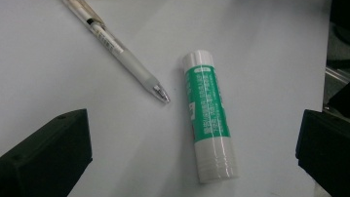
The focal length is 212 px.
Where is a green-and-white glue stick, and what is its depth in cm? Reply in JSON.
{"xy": [209, 117], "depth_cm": 14.2}
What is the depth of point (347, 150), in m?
0.07
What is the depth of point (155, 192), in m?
0.14
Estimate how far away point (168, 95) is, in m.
0.17
